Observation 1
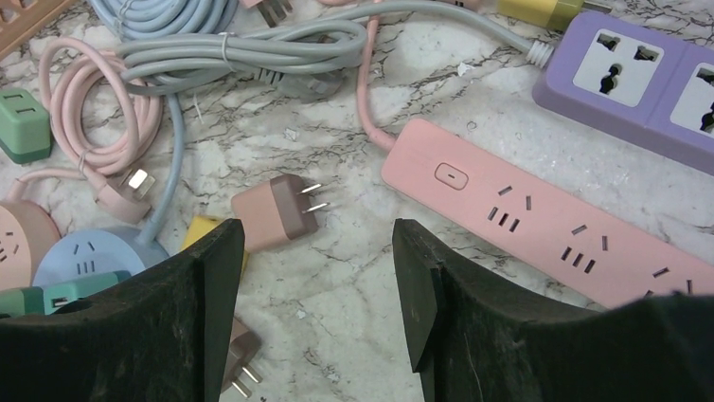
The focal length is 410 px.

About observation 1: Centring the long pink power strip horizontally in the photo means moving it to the left.
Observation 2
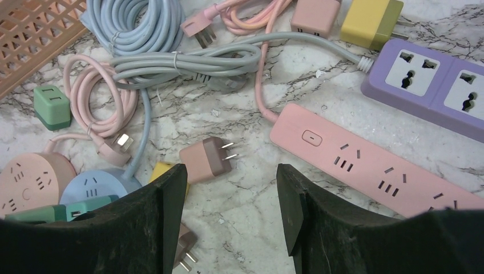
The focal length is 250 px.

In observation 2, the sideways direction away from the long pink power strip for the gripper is left.
